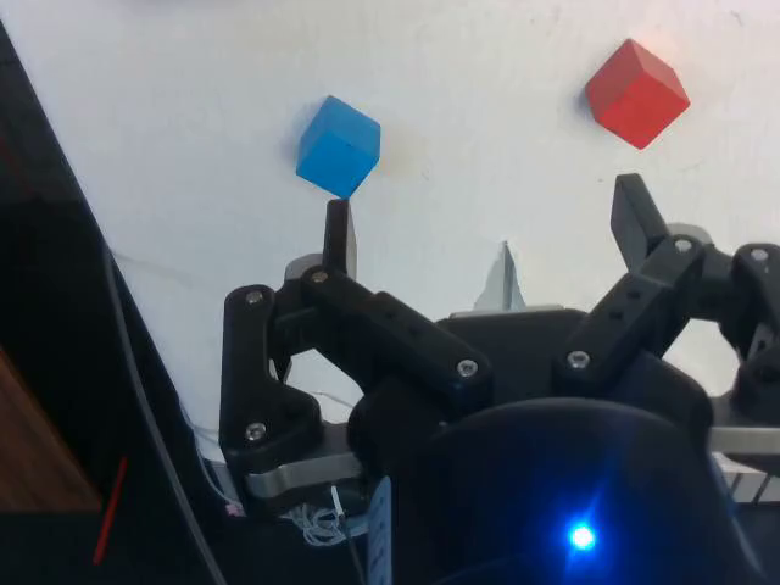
Question: How far do you reckon the red cube located at (x=638, y=96) is from the blue cube located at (x=339, y=143)?
1. 32 cm
2. 22 cm
Answer: 2. 22 cm

Question: How wide does the hand have to open to take the blue cube located at (x=339, y=143)?
1. 3 cm
2. 1 cm
3. 2 cm
4. 6 cm
Answer: 4. 6 cm

Question: Not the length, the width: how wide is the red cube located at (x=638, y=96)?
1. 11 cm
2. 7 cm
3. 4 cm
4. 19 cm
Answer: 2. 7 cm

Question: Depth reading at the blue cube located at (x=339, y=143)?
1. 25 cm
2. 56 cm
3. 37 cm
4. 16 cm
Answer: 2. 56 cm

